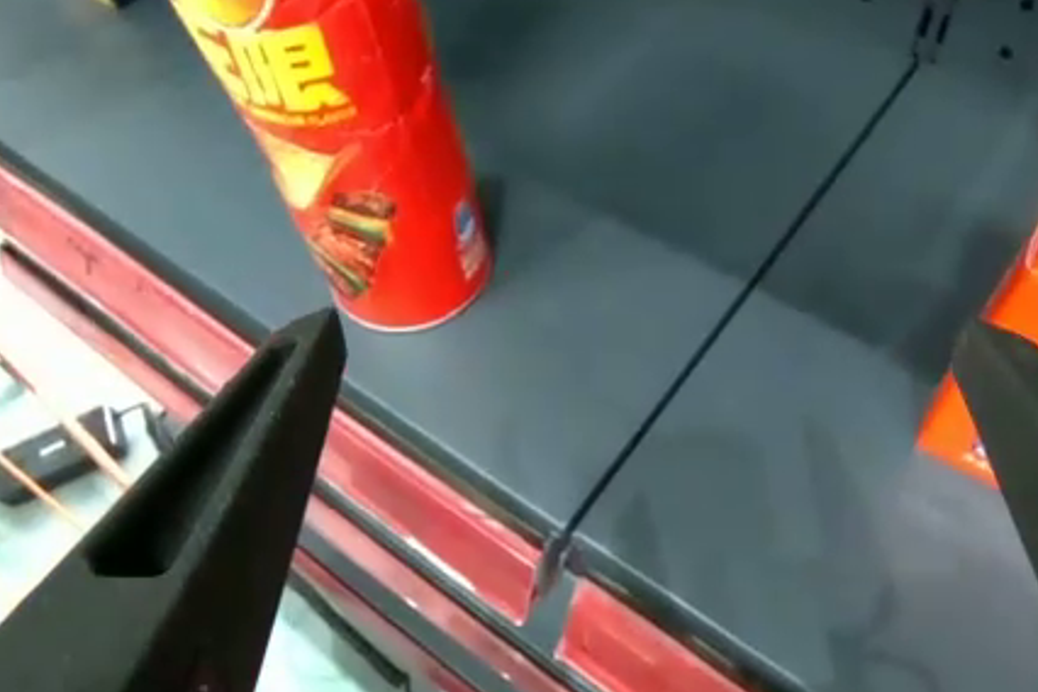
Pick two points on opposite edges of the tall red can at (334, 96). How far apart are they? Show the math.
True span ≈ 5.7 cm
Opposite edges: (257, 139), (427, 45)
Span in pixels = √((427 − 257)² + (139 − 45)²) = 194 px
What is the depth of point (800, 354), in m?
0.311
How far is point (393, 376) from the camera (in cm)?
31.3
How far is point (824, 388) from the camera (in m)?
0.302
